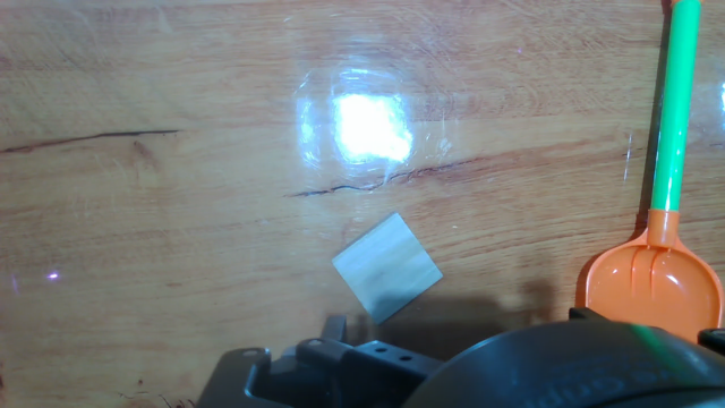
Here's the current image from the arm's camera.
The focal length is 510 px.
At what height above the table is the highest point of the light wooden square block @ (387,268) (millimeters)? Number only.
59
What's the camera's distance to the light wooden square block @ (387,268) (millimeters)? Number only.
368
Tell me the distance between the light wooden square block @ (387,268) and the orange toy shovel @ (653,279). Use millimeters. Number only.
223
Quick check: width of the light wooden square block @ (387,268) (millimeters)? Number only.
59
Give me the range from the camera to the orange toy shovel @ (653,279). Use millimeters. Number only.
418
